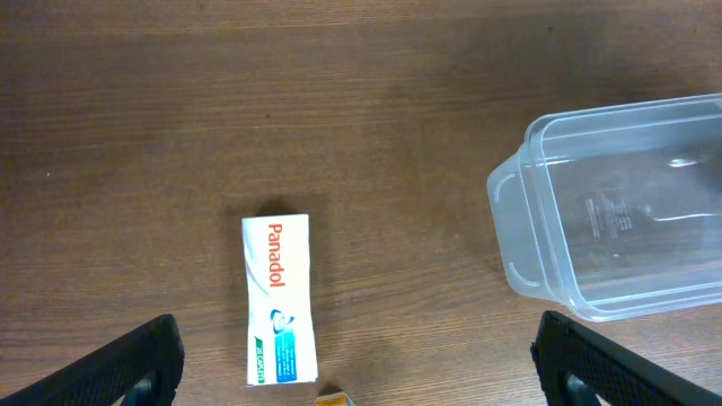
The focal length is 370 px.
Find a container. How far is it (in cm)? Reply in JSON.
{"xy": [605, 190], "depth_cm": 33.8}
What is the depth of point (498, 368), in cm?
30.0
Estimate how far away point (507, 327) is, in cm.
30.7
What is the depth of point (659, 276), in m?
0.326
